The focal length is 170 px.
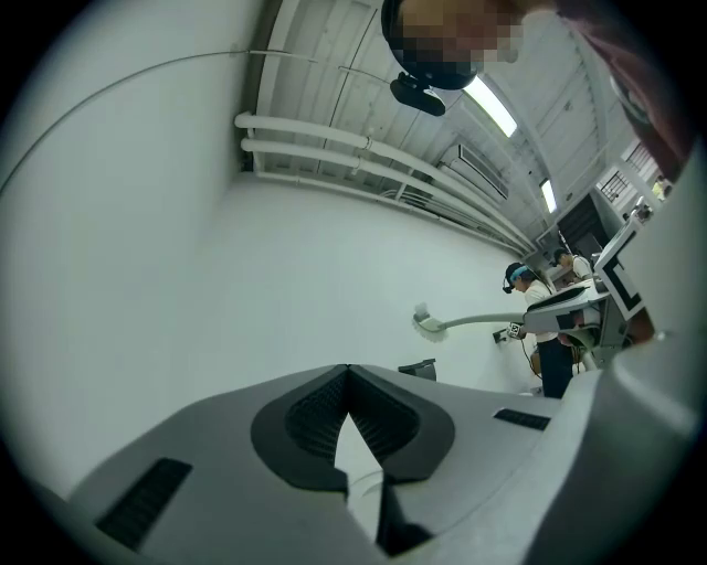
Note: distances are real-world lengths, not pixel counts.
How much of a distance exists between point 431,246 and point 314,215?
3.701 ft

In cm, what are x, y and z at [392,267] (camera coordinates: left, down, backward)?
(-28.5, -10.8, -116.2)

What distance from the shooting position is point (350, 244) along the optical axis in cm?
113.7

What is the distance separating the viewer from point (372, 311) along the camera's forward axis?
36.07 inches

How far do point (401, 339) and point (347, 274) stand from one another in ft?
1.608

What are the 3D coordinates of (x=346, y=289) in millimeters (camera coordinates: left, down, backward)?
(35, 39, -932)

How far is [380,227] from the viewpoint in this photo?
137.3cm

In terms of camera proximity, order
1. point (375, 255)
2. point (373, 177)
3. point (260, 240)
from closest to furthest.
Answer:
point (260, 240), point (375, 255), point (373, 177)

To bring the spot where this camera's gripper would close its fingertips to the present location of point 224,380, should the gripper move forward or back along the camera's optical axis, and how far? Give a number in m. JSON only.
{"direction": "forward", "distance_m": 0.395}

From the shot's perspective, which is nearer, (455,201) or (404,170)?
(404,170)

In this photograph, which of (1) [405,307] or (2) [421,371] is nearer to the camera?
(2) [421,371]

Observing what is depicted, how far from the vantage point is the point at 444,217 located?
1.945m

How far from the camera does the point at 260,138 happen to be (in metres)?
0.929

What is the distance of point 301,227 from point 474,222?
2608mm

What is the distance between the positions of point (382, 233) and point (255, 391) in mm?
1390

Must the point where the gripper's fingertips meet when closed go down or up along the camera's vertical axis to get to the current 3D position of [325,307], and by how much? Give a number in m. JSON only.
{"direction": "down", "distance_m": 0.071}

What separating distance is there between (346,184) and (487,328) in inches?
77.83

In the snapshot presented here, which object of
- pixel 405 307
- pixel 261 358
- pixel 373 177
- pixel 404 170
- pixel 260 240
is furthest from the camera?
pixel 373 177

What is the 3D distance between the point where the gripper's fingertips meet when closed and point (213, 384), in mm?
747

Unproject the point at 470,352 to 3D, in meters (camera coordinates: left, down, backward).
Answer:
(-0.859, 0.513, -1.021)

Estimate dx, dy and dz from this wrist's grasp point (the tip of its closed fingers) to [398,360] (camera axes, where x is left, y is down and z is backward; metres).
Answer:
(-0.232, 0.355, -0.704)

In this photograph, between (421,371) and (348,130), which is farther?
(348,130)

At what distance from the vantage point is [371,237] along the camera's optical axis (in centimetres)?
125.8

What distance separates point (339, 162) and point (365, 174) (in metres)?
0.601

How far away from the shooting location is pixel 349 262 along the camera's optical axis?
1.046 m

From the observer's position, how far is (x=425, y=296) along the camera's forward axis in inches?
44.72

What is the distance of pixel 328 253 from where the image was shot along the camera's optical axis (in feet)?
3.360
